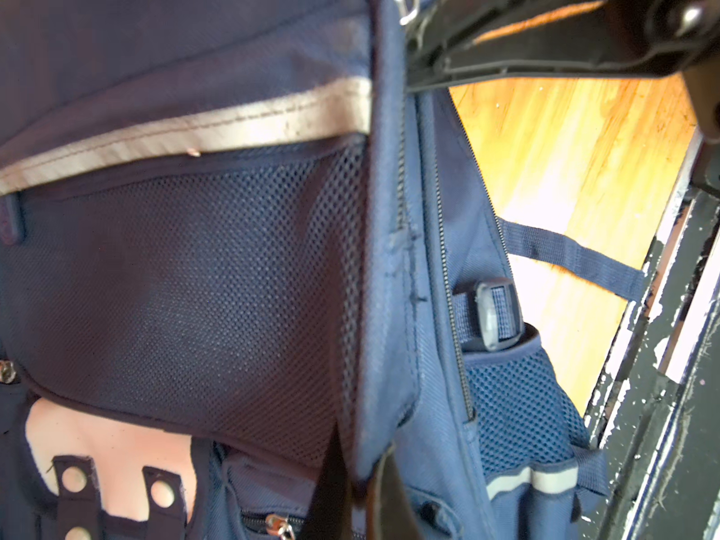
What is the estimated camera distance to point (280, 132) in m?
0.072

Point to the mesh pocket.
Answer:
(181,289)

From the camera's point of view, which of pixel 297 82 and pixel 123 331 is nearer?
pixel 297 82

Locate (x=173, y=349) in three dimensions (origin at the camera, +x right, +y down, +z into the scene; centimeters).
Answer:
(-7.0, 2.8, 11.3)

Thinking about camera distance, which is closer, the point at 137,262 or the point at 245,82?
the point at 245,82

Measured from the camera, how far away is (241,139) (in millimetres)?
76

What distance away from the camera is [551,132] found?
0.844 feet

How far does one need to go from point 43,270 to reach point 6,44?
8.2 centimetres

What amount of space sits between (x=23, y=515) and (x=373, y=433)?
0.741 ft

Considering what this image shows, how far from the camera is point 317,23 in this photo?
6.4cm

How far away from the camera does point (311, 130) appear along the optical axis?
0.226ft

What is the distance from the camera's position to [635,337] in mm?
256

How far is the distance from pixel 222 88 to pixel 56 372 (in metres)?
0.159

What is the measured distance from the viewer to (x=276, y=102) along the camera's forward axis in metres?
0.070

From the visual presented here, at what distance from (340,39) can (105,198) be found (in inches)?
4.00

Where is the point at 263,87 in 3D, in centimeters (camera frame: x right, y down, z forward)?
(-2.3, -4.0, 7.0)

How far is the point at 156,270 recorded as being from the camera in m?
0.104

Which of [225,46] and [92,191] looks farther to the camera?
[92,191]
